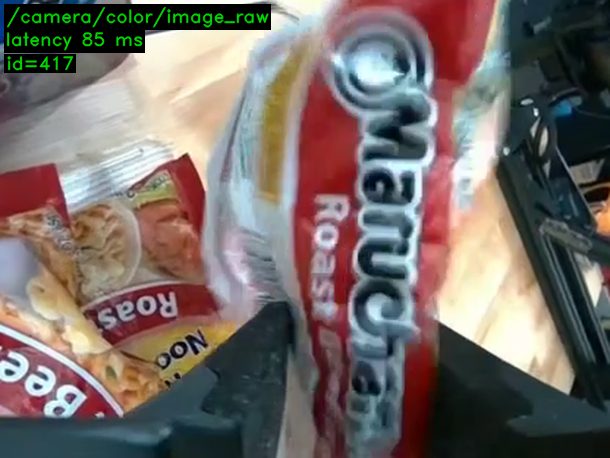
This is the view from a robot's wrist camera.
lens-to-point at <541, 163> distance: 49.7cm
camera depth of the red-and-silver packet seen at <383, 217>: 7.0cm
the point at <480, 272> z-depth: 43.4cm
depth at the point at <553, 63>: 41.2cm
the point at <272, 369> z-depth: 7.8cm
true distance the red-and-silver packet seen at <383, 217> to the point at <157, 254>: 12.7cm
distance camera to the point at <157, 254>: 17.7cm
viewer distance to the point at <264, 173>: 8.1cm
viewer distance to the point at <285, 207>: 7.7cm
